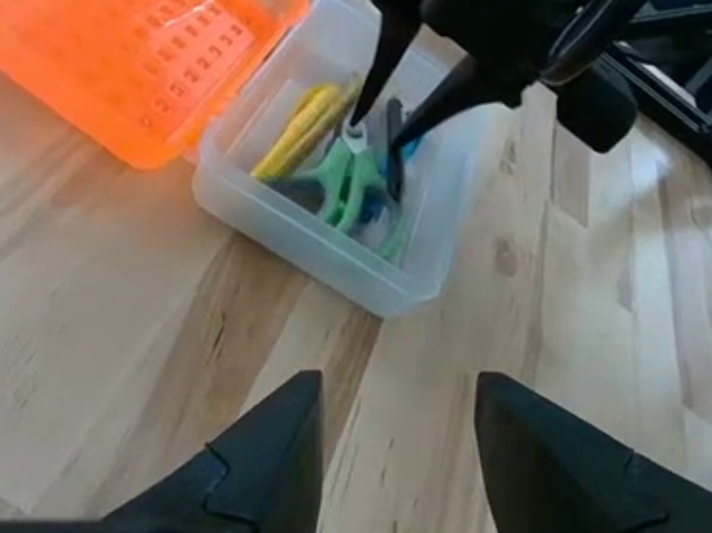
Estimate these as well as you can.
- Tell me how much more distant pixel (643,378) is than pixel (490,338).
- About 56 mm.
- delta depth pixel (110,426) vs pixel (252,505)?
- About 158 mm.
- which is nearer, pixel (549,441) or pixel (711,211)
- Pixel (549,441).
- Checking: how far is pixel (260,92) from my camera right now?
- About 350 mm.
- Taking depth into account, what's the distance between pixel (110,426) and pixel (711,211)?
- About 644 mm.
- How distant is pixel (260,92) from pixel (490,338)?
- About 190 mm.
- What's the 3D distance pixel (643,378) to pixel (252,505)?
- About 407 mm.
